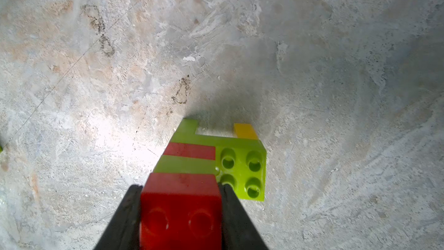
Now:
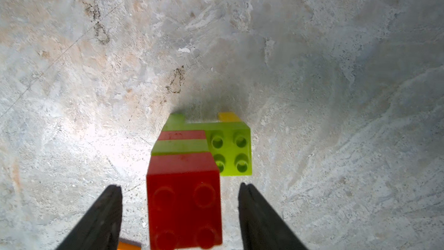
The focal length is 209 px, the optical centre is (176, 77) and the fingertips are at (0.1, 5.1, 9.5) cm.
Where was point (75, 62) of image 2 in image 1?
[83, 75]
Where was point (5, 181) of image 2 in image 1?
[26, 189]
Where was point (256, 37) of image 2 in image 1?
[266, 42]
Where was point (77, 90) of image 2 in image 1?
[86, 102]
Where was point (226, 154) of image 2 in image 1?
[237, 176]
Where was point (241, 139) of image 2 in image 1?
[255, 162]
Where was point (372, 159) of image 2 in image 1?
[410, 176]
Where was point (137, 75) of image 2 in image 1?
[142, 86]
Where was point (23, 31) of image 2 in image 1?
[35, 47]
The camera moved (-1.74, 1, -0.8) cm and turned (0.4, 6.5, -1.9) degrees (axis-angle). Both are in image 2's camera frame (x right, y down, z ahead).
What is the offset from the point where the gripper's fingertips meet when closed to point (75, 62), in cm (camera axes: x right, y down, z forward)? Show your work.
In image 1: (83, 75)
Lens distortion: small
Corrected for the turn = (83, 75) rotated by (-0.4, -6.5, 1.9) degrees = (53, 73)
Shift in x = 53 - 75 = -22 px
Pixels from centre = 53 - 176 = -123 px
Depth = (focal length * move right - pixels from centre * move ahead) / shift = (209 * (-1.74) - (-123) * (-0.8)) / (-22) = (-363.66 - 98.4) / (-22) = -462.06 / (-22) = 21.0 cm
Right of the camera = (x - centre x) * depth / focal length = (75 - 176) * 21.0 / 209 = -10.1 cm
Down from the camera = (y - centre y) * depth / focal length = (62 - 77) * 21.0 / 209 = -1.5 cm
Offset = (right, down, depth) - fingertips = (-10.1, -1.5, 21.0) - (0.1, 5.1, 9.5) = (-10.2, -6.6, 11.5) cm
Would the fingertips close on that exact spot? no
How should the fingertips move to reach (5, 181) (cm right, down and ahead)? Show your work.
In image 1: (26, 189)
Lens distortion: small
Corrected for the turn = (26, 189) rotated by (-0.4, -6.5, 1.9) degrees = (-18, 196)
Shift in x = -18 - 5 = -23 px
Pixels from centre = -18 - 176 = -194 px
Depth = (focal length * move right - pixels from centre * move ahead) / shift = (209 * (-1.74) - (-194) * (-0.8)) / (-23) = (-363.66 - 155.2) / (-23) = -518.86 / (-23) = 22.6 cm
Right of the camera ≈ -18.7 cm
Down from the camera ≈ 10.6 cm
Offset = (right, down, depth) - fingertips = (-18.7, 10.6, 22.6) - (0.1, 5.1, 9.5) = (-18.8, 5.5, 13.1) cm
Would the fingertips close on that exact spot? no
